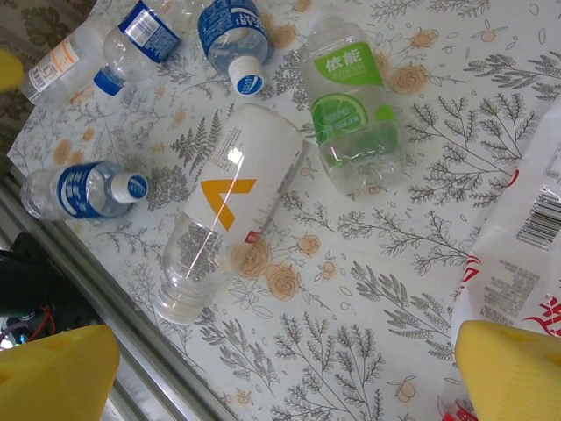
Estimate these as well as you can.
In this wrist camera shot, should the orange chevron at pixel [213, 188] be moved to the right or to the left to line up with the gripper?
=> right
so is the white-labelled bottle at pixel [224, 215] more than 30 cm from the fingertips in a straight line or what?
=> no
